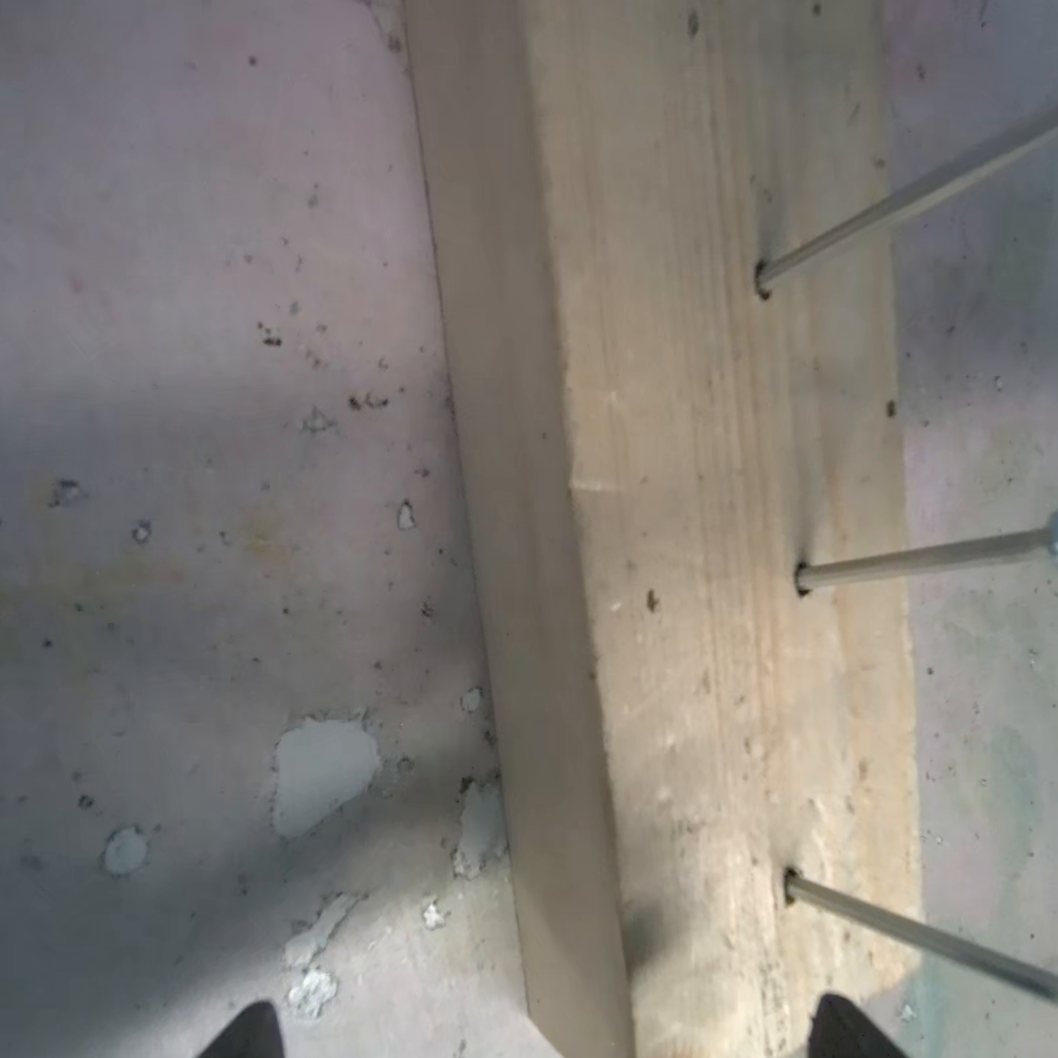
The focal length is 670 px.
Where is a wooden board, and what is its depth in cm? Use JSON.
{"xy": [649, 136], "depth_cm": 10.3}
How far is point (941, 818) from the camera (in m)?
0.214
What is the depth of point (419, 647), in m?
0.128
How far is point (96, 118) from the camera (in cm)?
10.1
